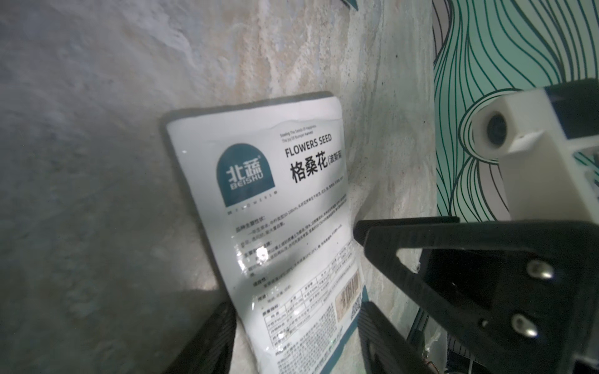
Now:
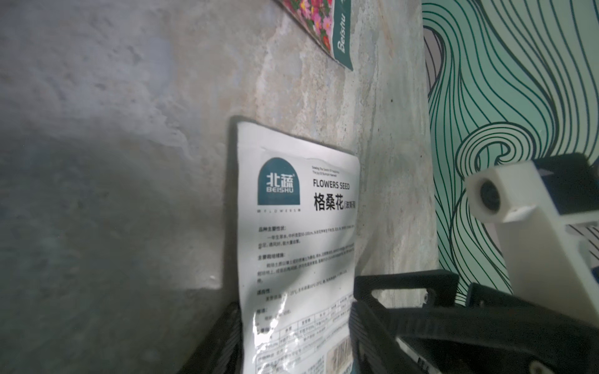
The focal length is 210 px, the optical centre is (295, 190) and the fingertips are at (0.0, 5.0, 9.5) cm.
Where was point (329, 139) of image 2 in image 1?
[332, 81]
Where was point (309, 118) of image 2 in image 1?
[312, 53]
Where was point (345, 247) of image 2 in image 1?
[336, 203]
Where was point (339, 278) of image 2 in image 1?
[335, 235]
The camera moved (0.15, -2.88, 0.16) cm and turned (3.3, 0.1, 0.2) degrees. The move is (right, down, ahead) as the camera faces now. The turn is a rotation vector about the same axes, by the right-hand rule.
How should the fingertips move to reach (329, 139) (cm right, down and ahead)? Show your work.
Same point in image 1: (332, 81)
Lens distortion: small
With the camera's turn undone = (332, 81) rotated by (-3.3, -0.1, -0.2) degrees = (330, 96)
Disparity in y = 96 - 139 = -43 px
Pixels from centre = 96 - 190 = -94 px
Depth = (focal length * move down - pixels from centre * move ahead) / disparity = (210 * (-2.88) - (-94) * 0.16) / (-43) = (-604.8 - (-15.04)) / (-43) = -589.76 / (-43) = 13.7 cm
Right of the camera ≈ 2.2 cm
Down from the camera ≈ -3.1 cm
Offset = (right, down, depth) - fingertips = (2.2, -3.1, 13.7) - (0.0, 5.0, 9.5) = (2.2, -8.1, 4.2) cm
Between the fingers? no
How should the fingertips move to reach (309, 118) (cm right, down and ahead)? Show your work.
Same point in image 1: (312, 53)
Lens distortion: small
With the camera's turn undone = (312, 53) rotated by (-3.3, -0.1, -0.2) degrees = (311, 70)
Disparity in y = 70 - 118 = -48 px
Pixels from centre = 70 - 190 = -120 px
Depth = (focal length * move down - pixels from centre * move ahead) / disparity = (210 * (-2.88) - (-120) * 0.16) / (-48) = (-604.8 - (-19.2)) / (-48) = -585.6 / (-48) = 12.2 cm
Right of the camera ≈ 0.8 cm
Down from the camera ≈ -3.9 cm
Offset = (right, down, depth) - fingertips = (0.8, -3.9, 12.2) - (0.0, 5.0, 9.5) = (0.8, -8.9, 2.7) cm
Between the fingers? no
